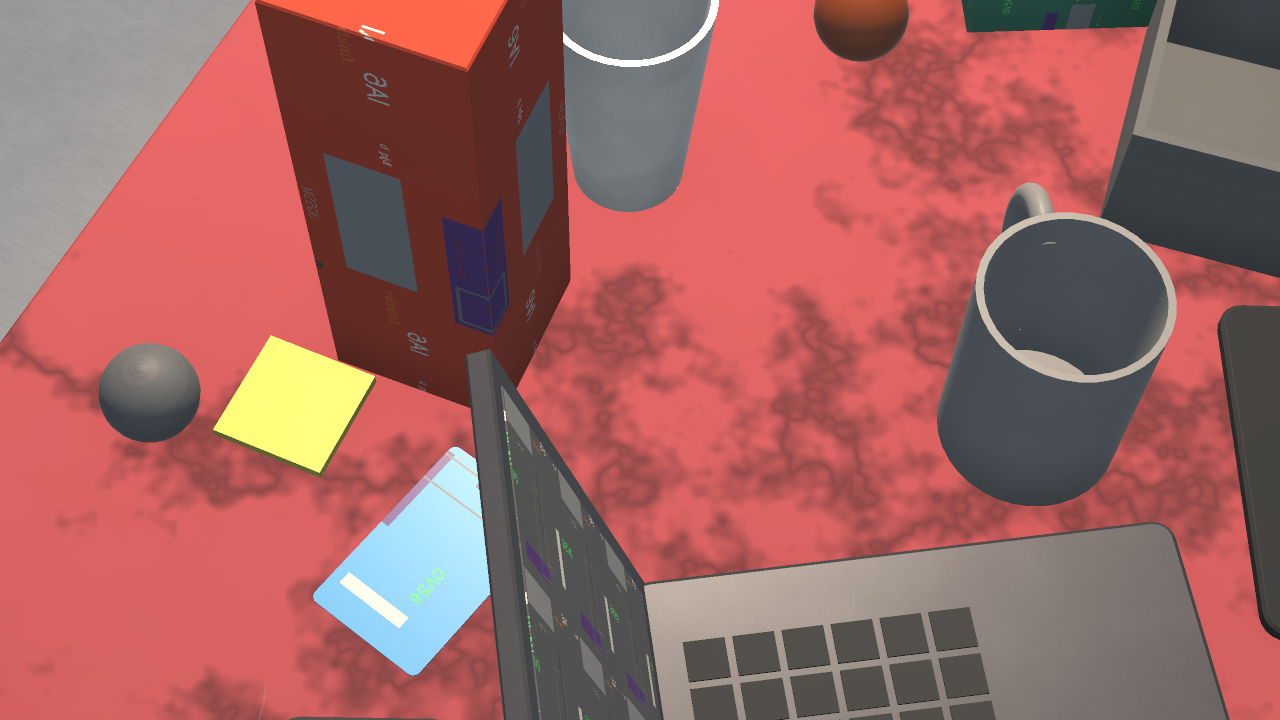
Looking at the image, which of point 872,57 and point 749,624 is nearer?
point 749,624

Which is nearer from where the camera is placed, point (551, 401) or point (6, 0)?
point (551, 401)

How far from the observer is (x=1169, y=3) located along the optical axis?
2.777 feet

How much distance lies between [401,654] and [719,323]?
0.195 meters

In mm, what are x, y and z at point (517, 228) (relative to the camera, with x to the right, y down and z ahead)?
(-45, -49, 743)

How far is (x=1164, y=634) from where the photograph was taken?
76.4 cm

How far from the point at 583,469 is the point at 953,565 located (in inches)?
5.99

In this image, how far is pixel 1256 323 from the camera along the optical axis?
0.839m

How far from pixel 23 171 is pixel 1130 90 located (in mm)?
1330

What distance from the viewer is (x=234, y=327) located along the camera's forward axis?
84.1 cm

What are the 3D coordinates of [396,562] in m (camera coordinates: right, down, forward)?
(-0.096, 0.080, 0.787)

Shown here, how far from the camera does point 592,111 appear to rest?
806 millimetres

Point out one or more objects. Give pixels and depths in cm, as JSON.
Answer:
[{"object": "tile", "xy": [295, 406], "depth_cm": 81.7}, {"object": "cup", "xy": [632, 98], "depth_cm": 79.0}]

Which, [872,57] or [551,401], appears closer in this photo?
[551,401]

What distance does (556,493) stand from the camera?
64.9cm

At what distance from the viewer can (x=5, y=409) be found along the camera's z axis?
32.27 inches

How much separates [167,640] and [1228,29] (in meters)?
0.532

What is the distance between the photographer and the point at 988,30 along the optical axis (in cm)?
92.4
